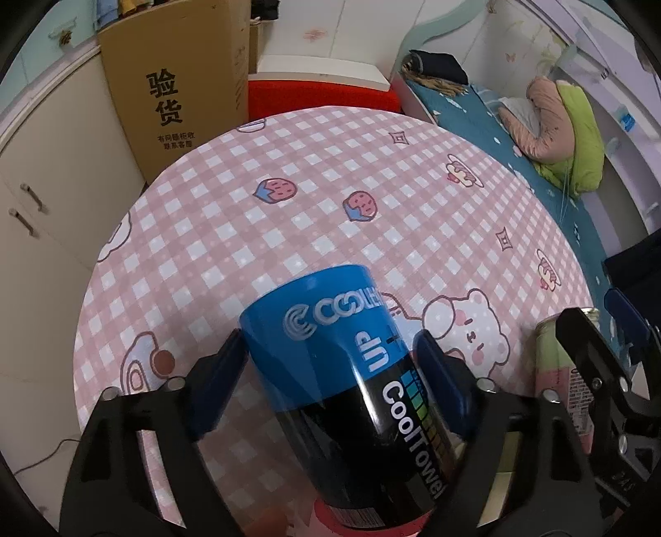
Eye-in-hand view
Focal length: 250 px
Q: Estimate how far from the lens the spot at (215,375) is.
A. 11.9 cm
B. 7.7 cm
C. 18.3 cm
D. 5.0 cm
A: B
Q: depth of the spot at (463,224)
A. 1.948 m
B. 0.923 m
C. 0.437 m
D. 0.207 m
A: D
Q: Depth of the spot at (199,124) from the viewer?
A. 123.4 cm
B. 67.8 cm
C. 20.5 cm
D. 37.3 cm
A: B
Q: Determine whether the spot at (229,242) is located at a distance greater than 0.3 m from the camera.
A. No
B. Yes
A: A
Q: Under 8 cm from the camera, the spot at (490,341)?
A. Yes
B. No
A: B
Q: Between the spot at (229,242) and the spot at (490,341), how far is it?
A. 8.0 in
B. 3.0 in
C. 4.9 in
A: A
